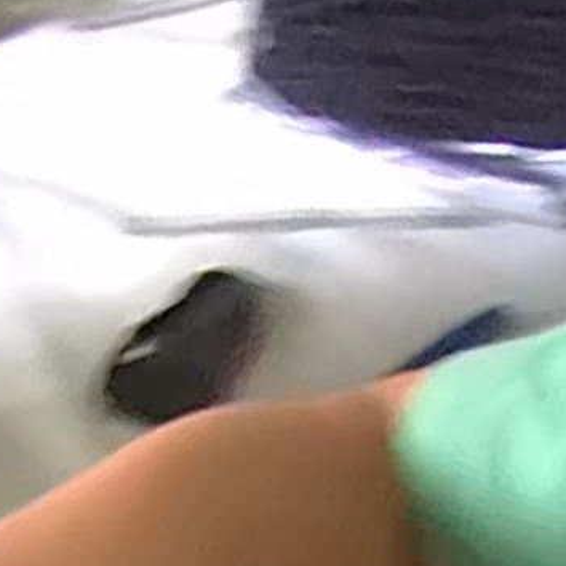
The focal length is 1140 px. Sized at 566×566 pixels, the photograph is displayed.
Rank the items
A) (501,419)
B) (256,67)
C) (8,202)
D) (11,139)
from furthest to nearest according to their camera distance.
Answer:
1. (11,139)
2. (256,67)
3. (8,202)
4. (501,419)

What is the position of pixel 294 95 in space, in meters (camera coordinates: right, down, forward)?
(0.008, -0.126, 0.783)

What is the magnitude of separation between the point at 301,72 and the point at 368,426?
516 millimetres

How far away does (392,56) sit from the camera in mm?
753

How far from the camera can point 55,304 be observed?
688 millimetres

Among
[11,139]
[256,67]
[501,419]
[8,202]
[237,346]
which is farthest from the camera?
[11,139]

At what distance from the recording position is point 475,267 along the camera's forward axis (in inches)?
27.25

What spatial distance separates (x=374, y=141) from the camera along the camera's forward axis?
769 millimetres

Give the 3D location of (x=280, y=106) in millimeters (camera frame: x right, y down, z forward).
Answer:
(-2, -115, 755)

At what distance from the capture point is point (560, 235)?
694mm

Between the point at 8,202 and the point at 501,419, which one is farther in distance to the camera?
the point at 8,202

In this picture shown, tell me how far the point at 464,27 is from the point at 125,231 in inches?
10.45

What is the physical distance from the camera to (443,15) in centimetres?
78.7

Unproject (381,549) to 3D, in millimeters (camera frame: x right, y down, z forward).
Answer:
(25, 67, 284)

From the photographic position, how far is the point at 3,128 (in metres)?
0.911

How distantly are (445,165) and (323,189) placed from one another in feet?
0.274

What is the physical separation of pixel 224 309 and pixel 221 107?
0.562 ft

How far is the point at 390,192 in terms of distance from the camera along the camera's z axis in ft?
2.355

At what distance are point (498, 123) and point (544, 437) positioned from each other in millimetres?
515

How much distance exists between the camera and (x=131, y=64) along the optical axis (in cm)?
84.8

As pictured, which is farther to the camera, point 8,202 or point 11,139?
point 11,139

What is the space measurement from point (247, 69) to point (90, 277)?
0.189 m

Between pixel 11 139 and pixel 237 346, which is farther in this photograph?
pixel 11 139
